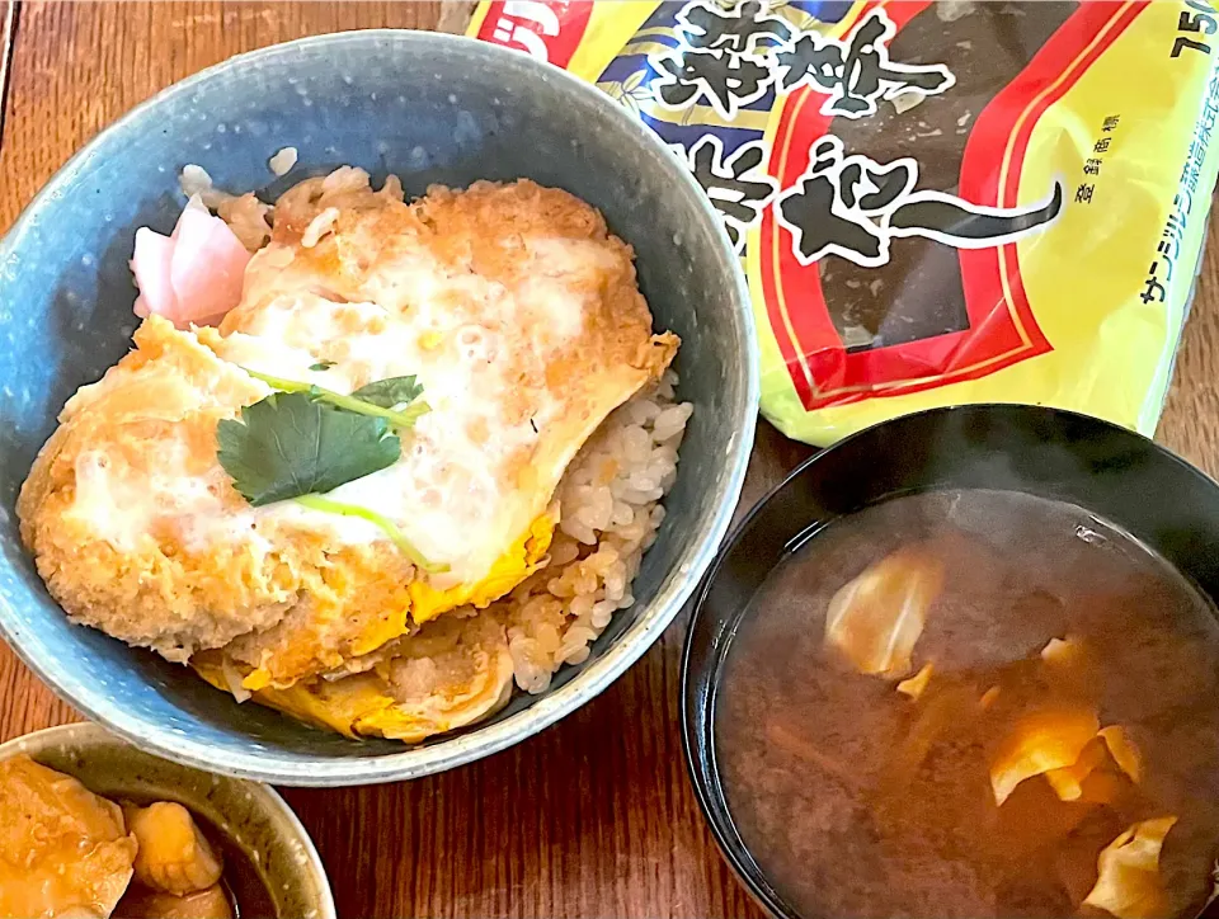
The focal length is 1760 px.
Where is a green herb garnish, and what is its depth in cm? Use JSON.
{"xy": [320, 444], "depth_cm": 34.6}
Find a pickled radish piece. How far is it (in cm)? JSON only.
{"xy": [189, 269], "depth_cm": 38.7}
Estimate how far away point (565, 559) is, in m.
0.379
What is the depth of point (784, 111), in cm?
46.2
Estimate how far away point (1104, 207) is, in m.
0.440
